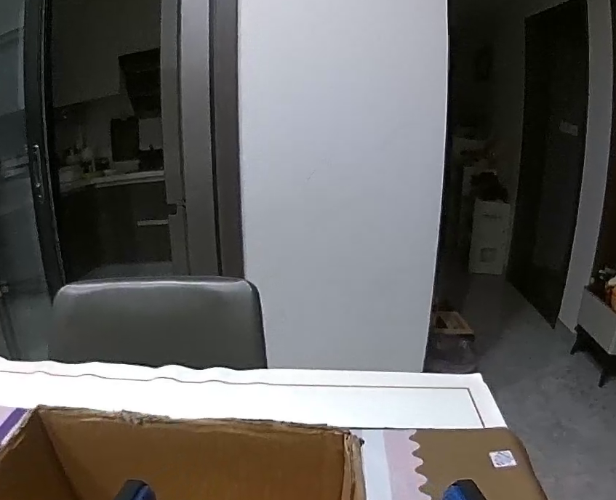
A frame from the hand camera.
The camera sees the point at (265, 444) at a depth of 10 inches.
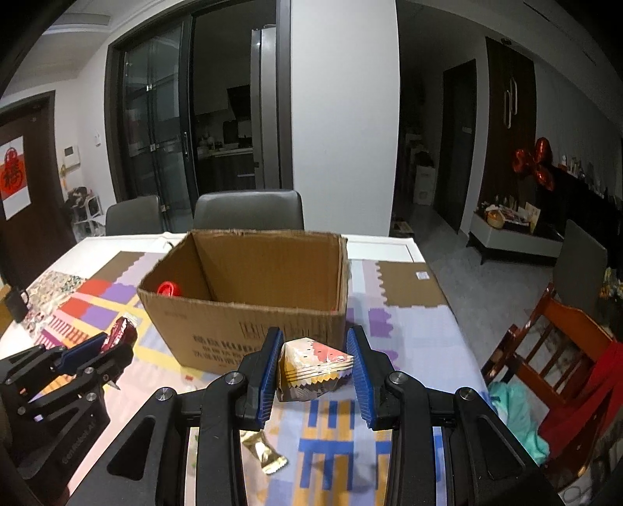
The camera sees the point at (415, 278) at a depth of 19 inches.
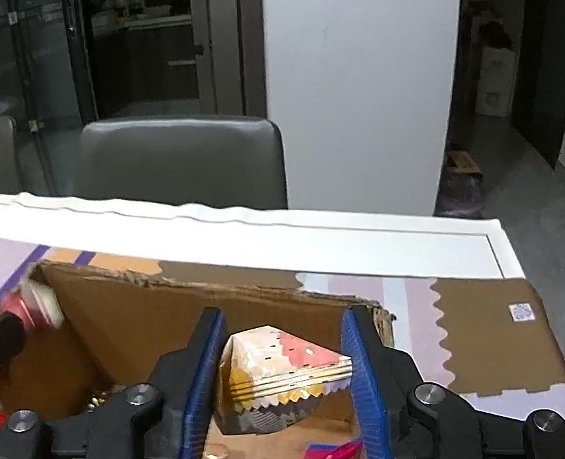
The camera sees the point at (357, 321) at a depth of 4 inches.
